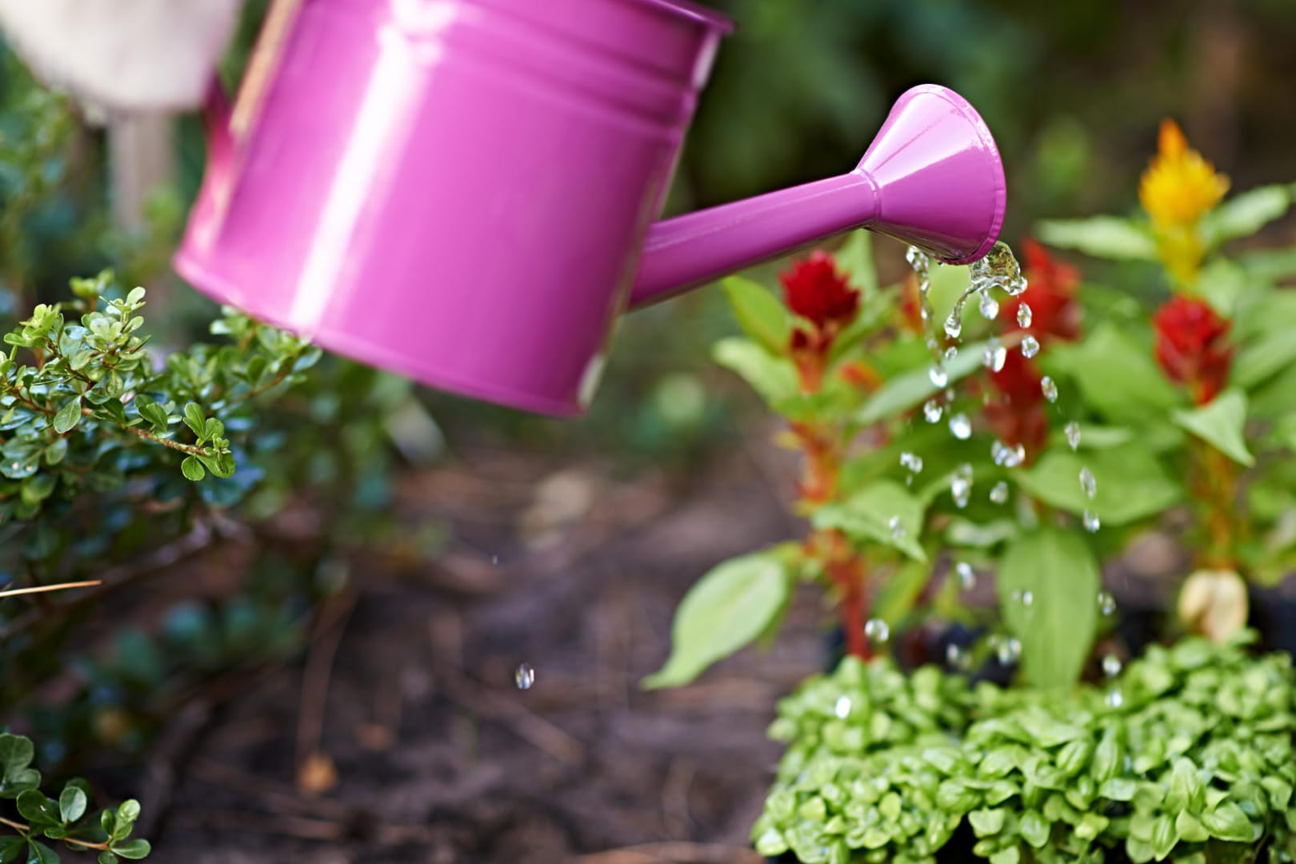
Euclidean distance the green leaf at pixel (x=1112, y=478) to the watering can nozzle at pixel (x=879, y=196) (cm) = 21
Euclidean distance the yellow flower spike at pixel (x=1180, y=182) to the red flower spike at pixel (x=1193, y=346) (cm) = 10
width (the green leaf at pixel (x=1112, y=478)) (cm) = 3
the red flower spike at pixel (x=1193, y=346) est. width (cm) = 3
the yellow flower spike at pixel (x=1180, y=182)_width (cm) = 4
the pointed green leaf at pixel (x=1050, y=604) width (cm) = 4
